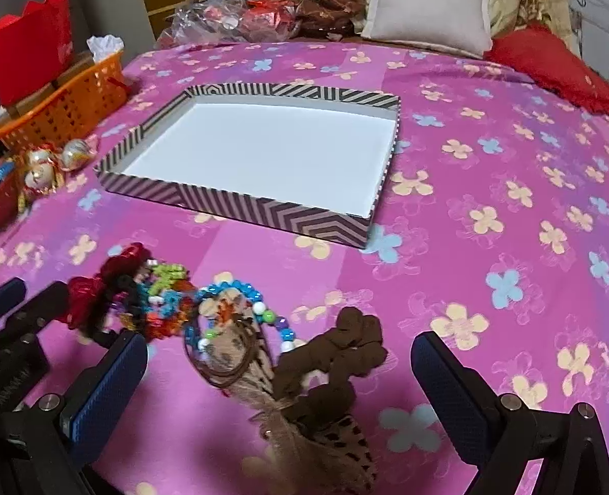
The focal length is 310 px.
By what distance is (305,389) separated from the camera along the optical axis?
18.7 centimetres

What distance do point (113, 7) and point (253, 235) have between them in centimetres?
165.3

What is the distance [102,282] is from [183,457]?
0.15 metres

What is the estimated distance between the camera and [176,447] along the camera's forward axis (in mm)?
161

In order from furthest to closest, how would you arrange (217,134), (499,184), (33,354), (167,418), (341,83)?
(341,83), (217,134), (499,184), (167,418), (33,354)

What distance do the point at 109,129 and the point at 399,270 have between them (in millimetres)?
534

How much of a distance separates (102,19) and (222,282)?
175.5 cm

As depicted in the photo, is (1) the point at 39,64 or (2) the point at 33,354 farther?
(1) the point at 39,64

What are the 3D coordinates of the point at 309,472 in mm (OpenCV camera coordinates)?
(5, 113, 129)

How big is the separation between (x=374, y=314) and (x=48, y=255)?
1.162 feet

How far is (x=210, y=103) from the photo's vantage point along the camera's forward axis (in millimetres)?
451

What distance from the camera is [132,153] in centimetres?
36.2

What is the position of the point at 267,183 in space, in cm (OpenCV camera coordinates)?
(-3.7, -6.6, 31.5)

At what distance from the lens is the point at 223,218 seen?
11.38 inches

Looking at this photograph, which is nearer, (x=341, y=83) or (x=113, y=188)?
(x=113, y=188)

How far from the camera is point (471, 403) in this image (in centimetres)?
6.9

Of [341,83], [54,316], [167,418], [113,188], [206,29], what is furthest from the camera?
[206,29]

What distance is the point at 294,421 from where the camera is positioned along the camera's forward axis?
15.1cm

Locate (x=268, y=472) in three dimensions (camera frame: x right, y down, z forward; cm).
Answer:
(-1.8, 13.5, 15.3)

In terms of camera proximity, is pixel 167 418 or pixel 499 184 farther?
pixel 499 184

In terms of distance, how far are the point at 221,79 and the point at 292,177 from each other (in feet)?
1.22

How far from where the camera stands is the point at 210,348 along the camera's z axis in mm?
180

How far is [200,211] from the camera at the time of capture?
0.962 feet
